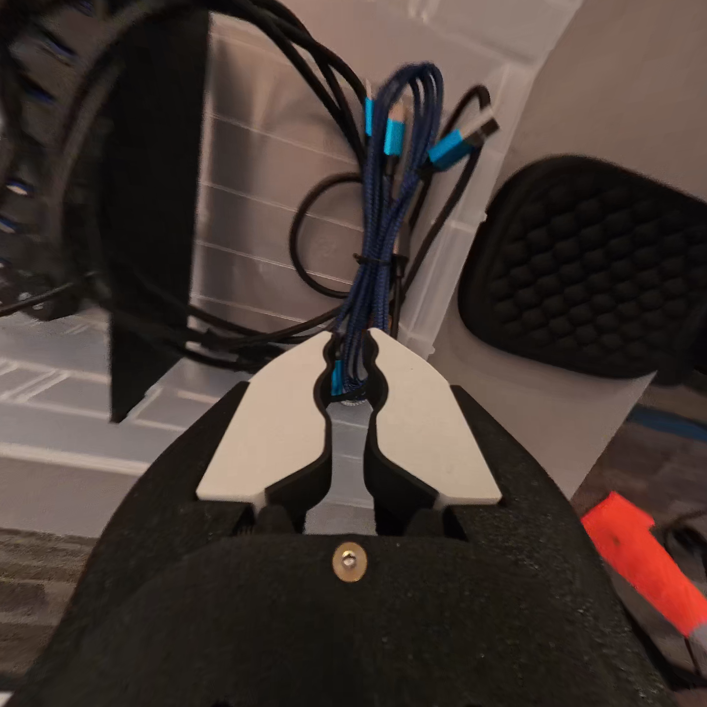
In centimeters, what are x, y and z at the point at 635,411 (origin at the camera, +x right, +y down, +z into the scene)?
(108.7, 22.3, 114.2)

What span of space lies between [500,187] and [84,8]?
0.224 m

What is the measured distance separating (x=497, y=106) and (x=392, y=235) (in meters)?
0.071

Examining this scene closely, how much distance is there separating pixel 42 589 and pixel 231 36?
2133mm

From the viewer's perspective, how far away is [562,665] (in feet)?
0.130

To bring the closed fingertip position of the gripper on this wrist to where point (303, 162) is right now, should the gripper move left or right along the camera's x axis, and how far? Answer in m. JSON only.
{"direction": "left", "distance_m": 0.029}

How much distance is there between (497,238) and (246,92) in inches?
6.54

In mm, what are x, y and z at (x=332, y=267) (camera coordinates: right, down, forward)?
(-14, -57, 198)

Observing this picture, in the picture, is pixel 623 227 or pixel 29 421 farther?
pixel 623 227

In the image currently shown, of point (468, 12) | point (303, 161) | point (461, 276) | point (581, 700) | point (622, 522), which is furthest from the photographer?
point (622, 522)

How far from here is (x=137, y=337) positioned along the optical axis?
5.52 inches

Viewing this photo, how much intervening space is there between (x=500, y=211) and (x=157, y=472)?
0.698 ft

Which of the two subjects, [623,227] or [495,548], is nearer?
[495,548]

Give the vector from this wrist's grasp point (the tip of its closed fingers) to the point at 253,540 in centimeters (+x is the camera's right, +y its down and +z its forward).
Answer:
(-1.6, 4.1, -9.2)

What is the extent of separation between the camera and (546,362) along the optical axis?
0.225 metres

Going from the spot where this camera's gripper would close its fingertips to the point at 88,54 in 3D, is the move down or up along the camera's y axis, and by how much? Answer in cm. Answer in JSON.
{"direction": "up", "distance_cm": 8.0}

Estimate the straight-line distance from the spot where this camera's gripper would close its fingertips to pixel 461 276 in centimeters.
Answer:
11.0

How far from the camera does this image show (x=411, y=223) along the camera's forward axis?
18.6 cm

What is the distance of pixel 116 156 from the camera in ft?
0.344

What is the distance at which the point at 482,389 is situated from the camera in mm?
243

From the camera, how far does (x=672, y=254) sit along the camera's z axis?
19.5 centimetres

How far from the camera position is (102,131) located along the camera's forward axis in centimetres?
9.7

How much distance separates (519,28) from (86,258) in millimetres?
181

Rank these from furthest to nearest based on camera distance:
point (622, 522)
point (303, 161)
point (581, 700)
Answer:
point (622, 522) → point (303, 161) → point (581, 700)

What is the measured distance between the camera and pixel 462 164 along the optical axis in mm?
159

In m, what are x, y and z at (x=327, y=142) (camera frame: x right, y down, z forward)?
(-0.015, -0.122, 0.172)

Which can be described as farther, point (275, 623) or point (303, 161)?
point (303, 161)
